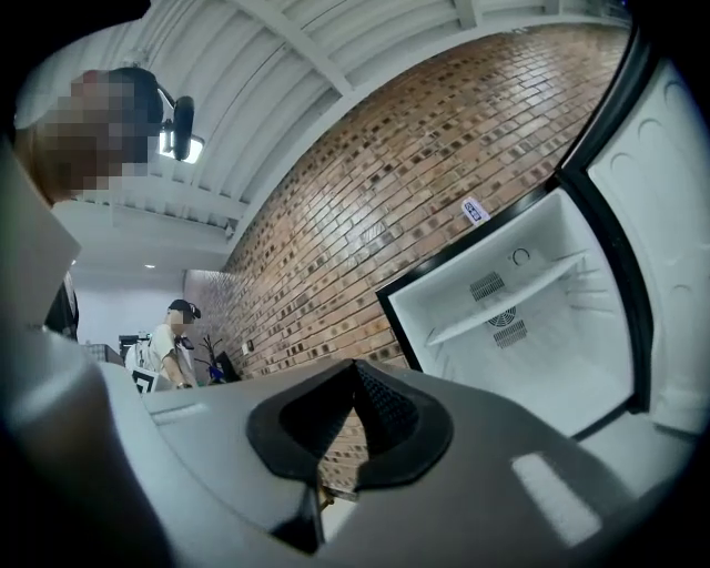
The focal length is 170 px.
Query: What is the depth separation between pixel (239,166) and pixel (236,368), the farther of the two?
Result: 0.210m
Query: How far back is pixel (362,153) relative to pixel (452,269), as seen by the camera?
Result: 0.497m
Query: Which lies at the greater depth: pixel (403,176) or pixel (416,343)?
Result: pixel (403,176)
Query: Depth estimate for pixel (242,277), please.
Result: 1.384m
